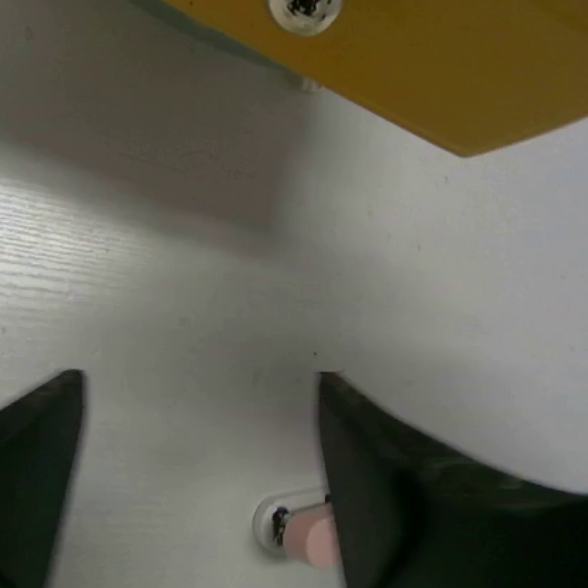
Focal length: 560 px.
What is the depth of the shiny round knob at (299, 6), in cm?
14.4
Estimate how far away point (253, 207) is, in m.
0.289
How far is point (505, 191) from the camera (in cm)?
37.8
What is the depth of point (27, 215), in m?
0.239
